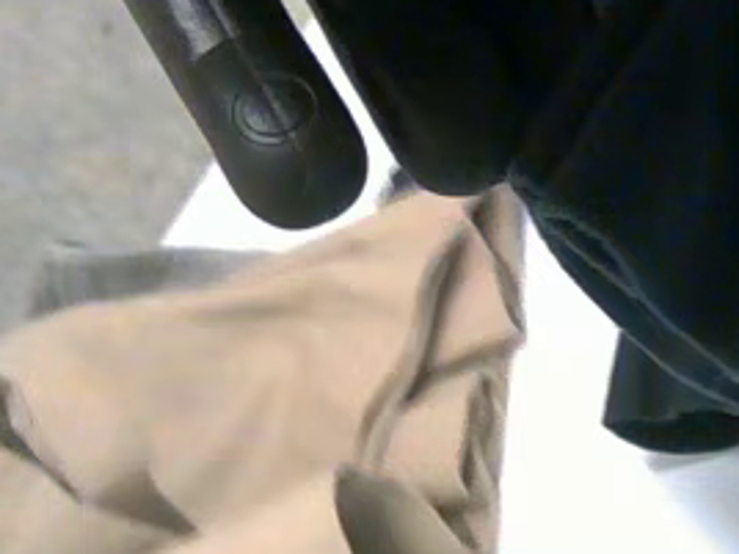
Tell me the distance between the camera and the surface at [279, 351].
Around 35.9 centimetres.
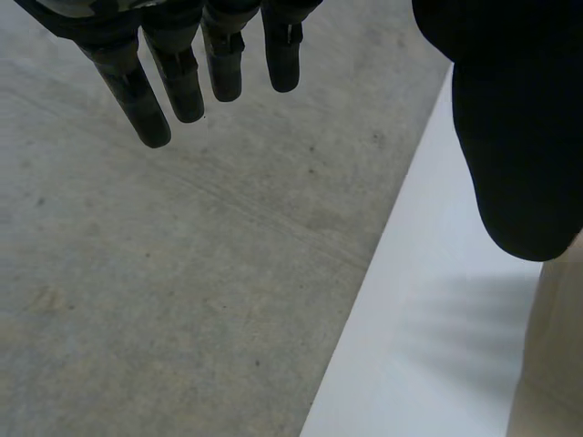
Tell me the distance between the camera and the surface at [386, 26].
Around 67.2 centimetres.
